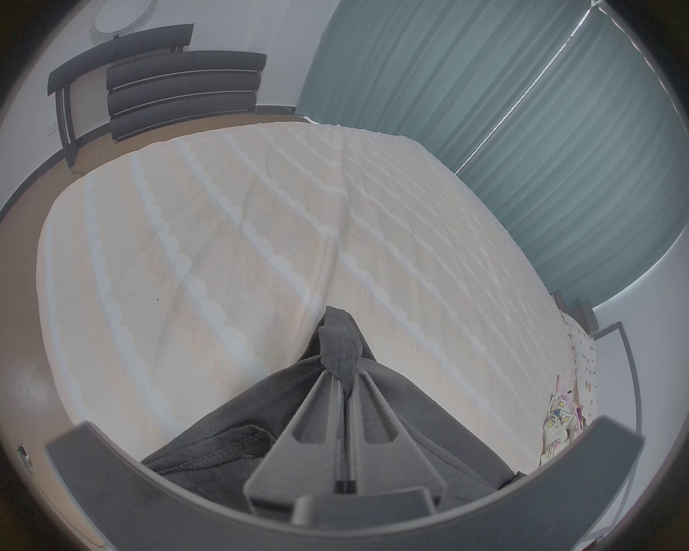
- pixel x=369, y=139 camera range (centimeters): 52.6
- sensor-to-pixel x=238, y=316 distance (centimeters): 13.8
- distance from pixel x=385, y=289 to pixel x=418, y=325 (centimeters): 6.0
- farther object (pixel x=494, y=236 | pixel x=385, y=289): pixel x=494, y=236
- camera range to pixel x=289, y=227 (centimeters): 20.7
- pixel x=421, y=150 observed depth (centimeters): 83.8
